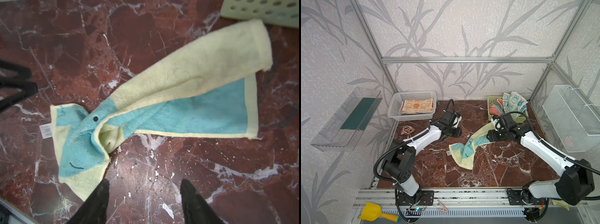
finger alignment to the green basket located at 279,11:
7 inches to the right, 5 inches up
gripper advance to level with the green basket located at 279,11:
6 inches
